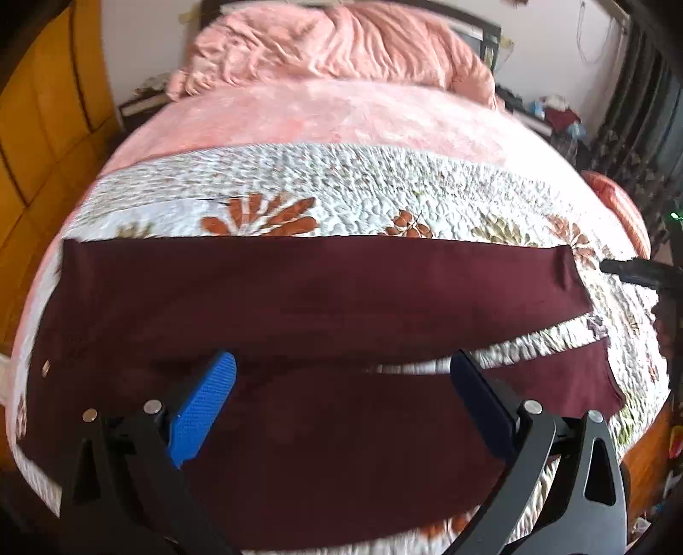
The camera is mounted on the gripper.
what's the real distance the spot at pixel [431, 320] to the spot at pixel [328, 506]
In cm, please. 20.9
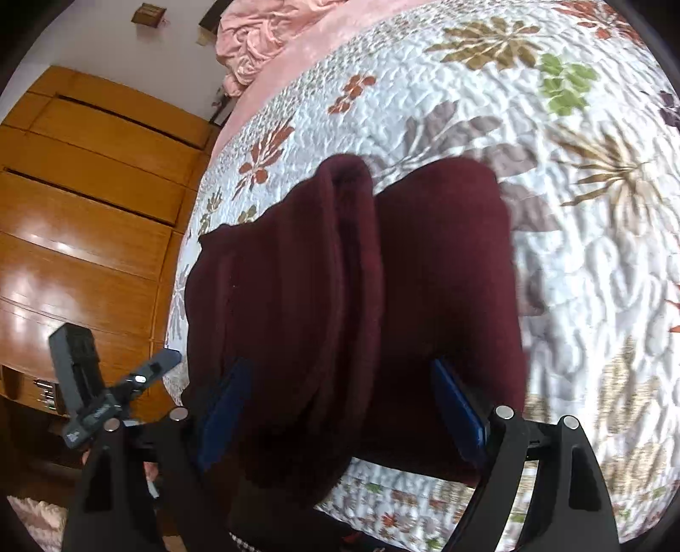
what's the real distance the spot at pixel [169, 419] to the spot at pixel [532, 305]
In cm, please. 16.9
